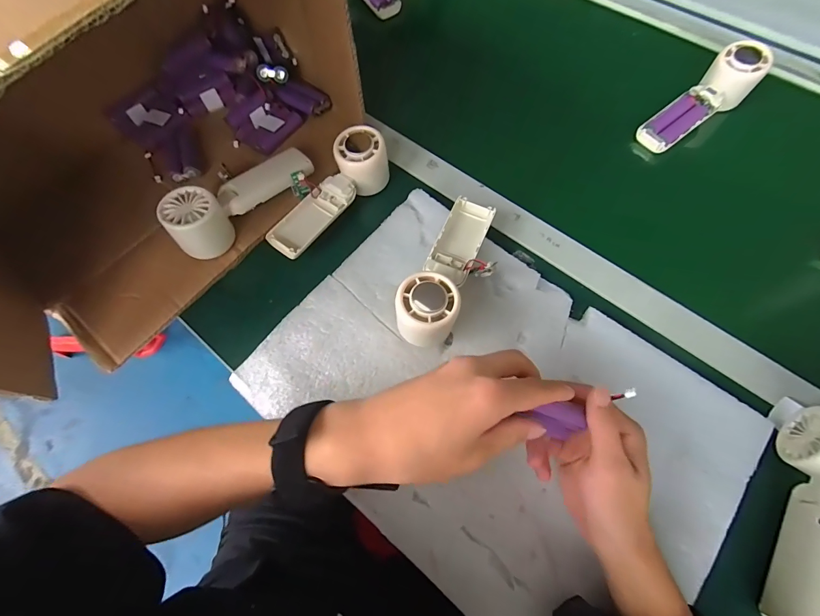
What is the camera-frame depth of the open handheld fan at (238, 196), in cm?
39.4
